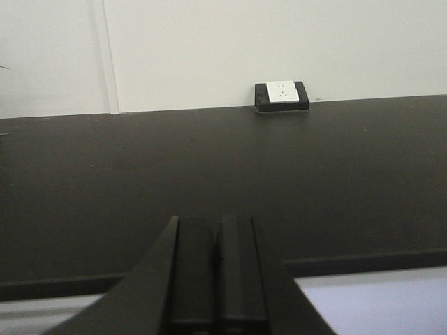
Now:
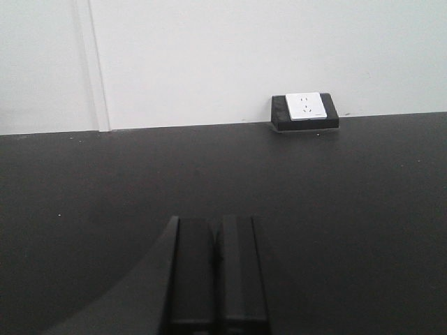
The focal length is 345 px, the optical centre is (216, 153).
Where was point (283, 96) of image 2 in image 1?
[264, 84]
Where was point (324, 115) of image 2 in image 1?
[297, 99]
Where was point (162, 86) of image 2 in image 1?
[163, 75]
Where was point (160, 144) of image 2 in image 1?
[163, 122]
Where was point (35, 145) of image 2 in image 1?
[59, 124]
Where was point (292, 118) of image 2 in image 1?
[271, 101]
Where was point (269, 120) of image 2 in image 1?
[252, 104]
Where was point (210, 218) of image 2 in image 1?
[206, 165]
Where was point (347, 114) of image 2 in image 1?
[317, 99]
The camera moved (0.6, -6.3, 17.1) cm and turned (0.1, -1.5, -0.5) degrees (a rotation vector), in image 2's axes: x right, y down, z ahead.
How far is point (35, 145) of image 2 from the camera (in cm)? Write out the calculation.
In image 1: (59, 124)
Lens distortion: small
Without the rotation = (59, 124) rotated by (-0.1, 1.5, 0.5) degrees = (70, 124)
Disparity in x = 70 - 35 = 35 px
Pixels from centre = 70 - 216 = -146 px
Depth = (focal length * move right - pixels from centre * move ahead) / disparity = (345 * 0.6 - (-146) * 17.1) / 35 = (207 - (-2496.6)) / 35 = 2703.6 / 35 = 77.2 cm
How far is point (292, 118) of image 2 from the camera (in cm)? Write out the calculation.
In image 1: (271, 101)
Lens distortion: small
Without the rotation = (271, 101) rotated by (-0.1, 1.5, 0.5) degrees = (281, 102)
Disparity in y = 102 - 118 = -16 px
Pixels from centre = 102 - 153 = -51 px
Depth = (focal length * move down - pixels from centre * move ahead) / disparity = (345 * (-6.3) - (-51) * 17.1) / (-16) = (-2173.5 - (-872.1)) / (-16) = -1301.4 / (-16) = 81.3 cm
